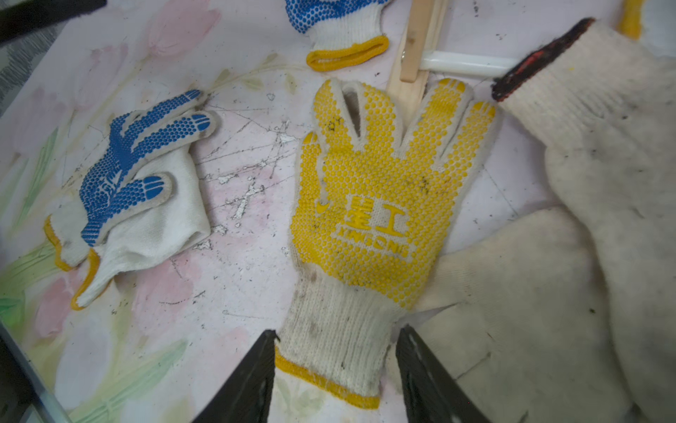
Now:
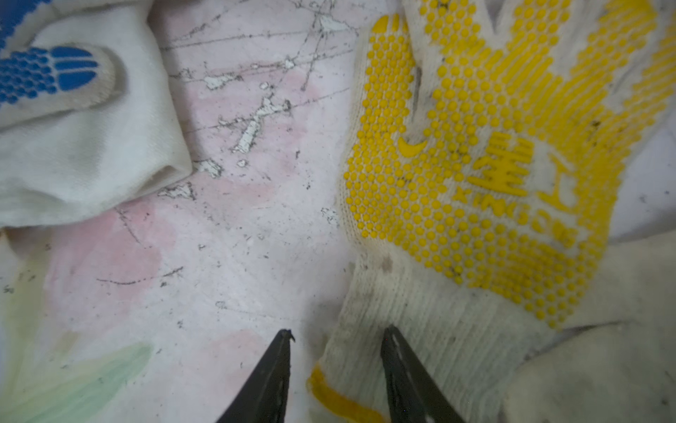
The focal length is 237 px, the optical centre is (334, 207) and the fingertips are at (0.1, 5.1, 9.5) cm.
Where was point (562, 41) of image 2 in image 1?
[396, 139]
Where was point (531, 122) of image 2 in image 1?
[372, 188]
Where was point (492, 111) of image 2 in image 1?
[350, 185]
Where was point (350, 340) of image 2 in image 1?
[292, 326]
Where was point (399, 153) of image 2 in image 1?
[316, 211]
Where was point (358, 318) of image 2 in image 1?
[297, 312]
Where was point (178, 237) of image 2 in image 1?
[202, 272]
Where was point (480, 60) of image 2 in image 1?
[343, 160]
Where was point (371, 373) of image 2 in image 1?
[304, 345]
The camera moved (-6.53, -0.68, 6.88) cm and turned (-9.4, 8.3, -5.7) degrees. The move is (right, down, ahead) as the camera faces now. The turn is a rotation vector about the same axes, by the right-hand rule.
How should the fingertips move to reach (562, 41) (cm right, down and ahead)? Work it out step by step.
In image 1: (396, 139)
Lens distortion: small
Without the rotation = (396, 139) rotated by (9.4, -8.3, 5.7) degrees = (372, 102)
Parallax in x = 372 - 562 = -190 px
Pixels from centre = 372 - 334 = 38 px
Depth = (focal length * move right - pixels from centre * move ahead) / parallax = (237 * (-6.53) - 38 * 6.88) / (-190) = (-1547.61 - 261.44) / (-190) = -1809.05 / (-190) = 9.5 cm
Right of the camera: about 9.2 cm
Down from the camera: about -6.2 cm
Offset = (right, down, depth) - fingertips = (9.2, -6.2, 9.5) - (0.1, 5.1, 9.5) = (9.1, -11.3, 0.0) cm
If I closed now, would that point be between the fingertips? no
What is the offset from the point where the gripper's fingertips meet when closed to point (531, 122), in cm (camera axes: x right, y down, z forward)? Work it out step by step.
In image 1: (372, 188)
Lens distortion: small
Without the rotation = (372, 188) rotated by (9.4, -8.3, 5.7) degrees = (342, 151)
Parallax in x = 342 - 531 = -189 px
Pixels from centre = 342 - 334 = 8 px
Depth = (focal length * move right - pixels from centre * move ahead) / parallax = (237 * (-6.53) - 8 * 6.88) / (-189) = (-1547.61 - 55.04) / (-189) = -1602.65 / (-189) = 8.5 cm
Right of the camera: about 7.1 cm
Down from the camera: about -2.8 cm
Offset = (right, down, depth) - fingertips = (7.1, -2.8, 8.5) - (0.1, 5.1, 9.5) = (7.0, -7.9, -1.0) cm
If I closed now, would that point be between the fingertips? no
